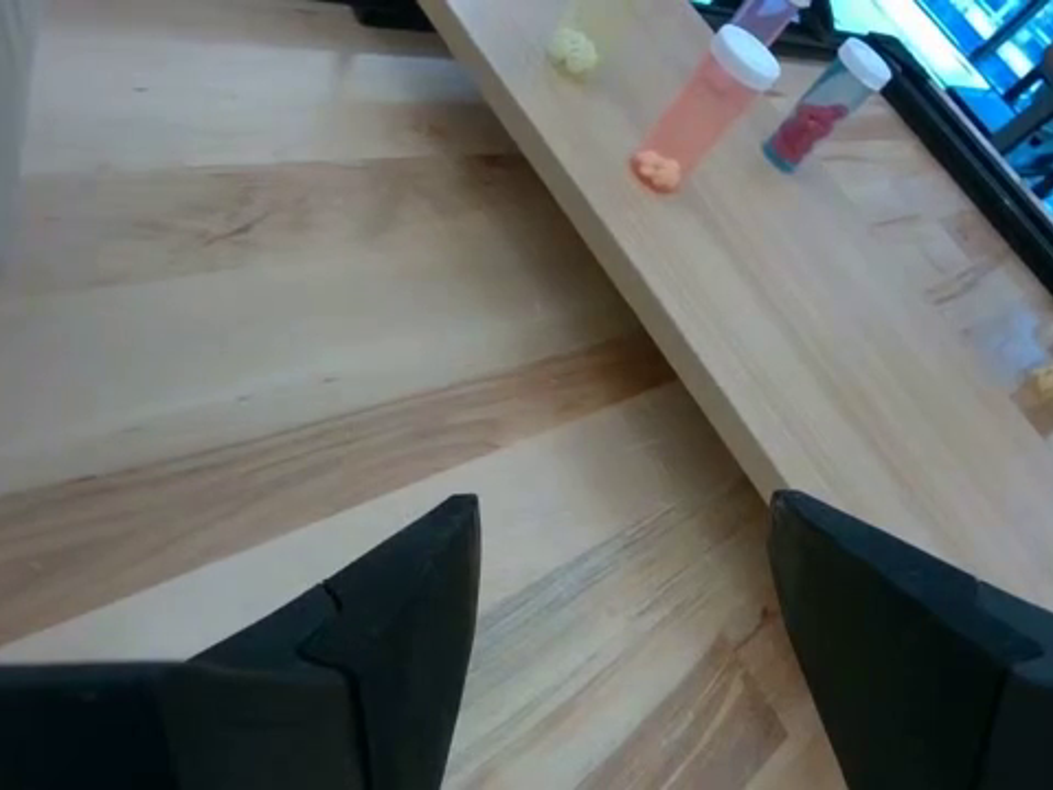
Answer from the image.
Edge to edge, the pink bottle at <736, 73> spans 2.3 centimetres.
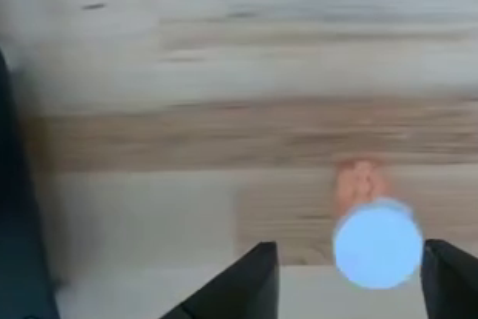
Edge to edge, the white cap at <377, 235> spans 2.7 centimetres.
